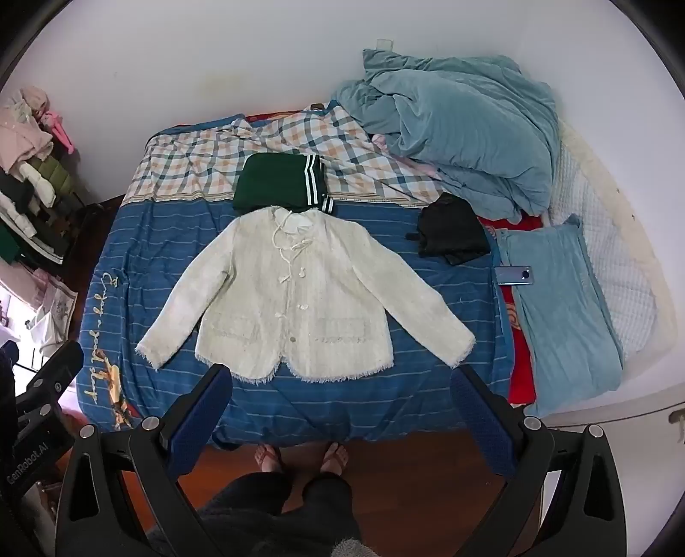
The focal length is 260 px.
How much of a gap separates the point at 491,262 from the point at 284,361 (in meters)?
0.889

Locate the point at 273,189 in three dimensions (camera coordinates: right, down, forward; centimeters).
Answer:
(-25.7, -40.7, 100.3)

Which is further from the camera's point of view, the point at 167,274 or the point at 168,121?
the point at 168,121

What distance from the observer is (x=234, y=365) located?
0.761 metres

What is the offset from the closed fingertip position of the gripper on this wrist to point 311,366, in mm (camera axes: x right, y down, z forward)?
(-77, 191, 648)

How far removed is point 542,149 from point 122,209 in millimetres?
2036

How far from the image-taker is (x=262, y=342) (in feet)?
2.641

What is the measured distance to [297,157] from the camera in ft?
3.593

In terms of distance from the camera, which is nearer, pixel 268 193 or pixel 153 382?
pixel 153 382

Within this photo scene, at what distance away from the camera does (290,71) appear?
1166mm

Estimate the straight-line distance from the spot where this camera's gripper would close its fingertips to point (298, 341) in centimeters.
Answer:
70.4

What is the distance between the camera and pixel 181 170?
1155 mm

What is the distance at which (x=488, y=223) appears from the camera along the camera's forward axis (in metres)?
1.090

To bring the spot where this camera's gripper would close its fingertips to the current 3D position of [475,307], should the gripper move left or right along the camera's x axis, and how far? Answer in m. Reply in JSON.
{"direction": "right", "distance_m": 0.505}

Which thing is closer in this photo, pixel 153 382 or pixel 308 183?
pixel 153 382

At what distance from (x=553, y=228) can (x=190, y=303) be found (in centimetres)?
159.2

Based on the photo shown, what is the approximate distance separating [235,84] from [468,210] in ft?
4.909

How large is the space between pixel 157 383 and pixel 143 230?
700 mm

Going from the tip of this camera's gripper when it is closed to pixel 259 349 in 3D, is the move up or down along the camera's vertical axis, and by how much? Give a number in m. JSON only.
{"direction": "down", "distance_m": 0.146}

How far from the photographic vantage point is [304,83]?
49.21 inches

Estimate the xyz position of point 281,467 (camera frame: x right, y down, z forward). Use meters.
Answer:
(-0.273, 0.858, 1.075)

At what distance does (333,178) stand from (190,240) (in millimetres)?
669

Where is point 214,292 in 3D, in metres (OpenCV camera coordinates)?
(-0.418, 0.008, 0.846)

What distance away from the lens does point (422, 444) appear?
1193 mm

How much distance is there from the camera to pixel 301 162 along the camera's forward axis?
1.076 metres
